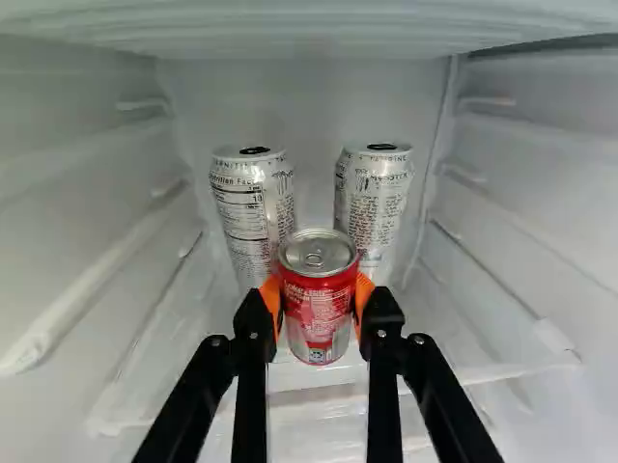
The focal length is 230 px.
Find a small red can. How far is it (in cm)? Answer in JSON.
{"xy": [319, 258], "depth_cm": 15.1}
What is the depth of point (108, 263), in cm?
18.5
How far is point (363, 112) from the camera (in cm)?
31.1
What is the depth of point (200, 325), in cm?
33.5
